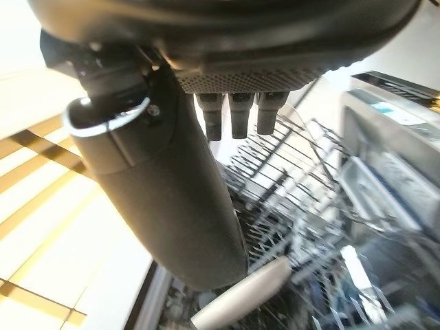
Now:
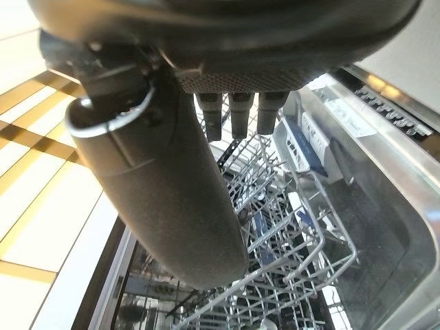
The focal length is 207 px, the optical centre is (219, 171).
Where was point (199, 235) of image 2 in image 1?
on the gripper
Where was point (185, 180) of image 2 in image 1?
on the gripper
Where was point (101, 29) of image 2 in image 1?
on the gripper
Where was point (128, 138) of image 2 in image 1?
on the gripper
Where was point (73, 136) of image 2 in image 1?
on the gripper
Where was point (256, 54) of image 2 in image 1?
on the gripper
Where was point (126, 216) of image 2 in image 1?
on the gripper
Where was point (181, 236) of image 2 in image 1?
on the gripper
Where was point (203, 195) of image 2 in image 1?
on the gripper
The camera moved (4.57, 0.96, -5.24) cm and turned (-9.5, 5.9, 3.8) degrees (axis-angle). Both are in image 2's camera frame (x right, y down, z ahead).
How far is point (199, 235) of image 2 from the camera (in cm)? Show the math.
Same point in image 1: it moves with the camera, so can't triangulate
Depth by eye ≈ 6.9 cm
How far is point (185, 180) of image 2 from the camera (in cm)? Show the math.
Same point in image 1: it moves with the camera, so can't triangulate
Depth by eye ≈ 5.9 cm
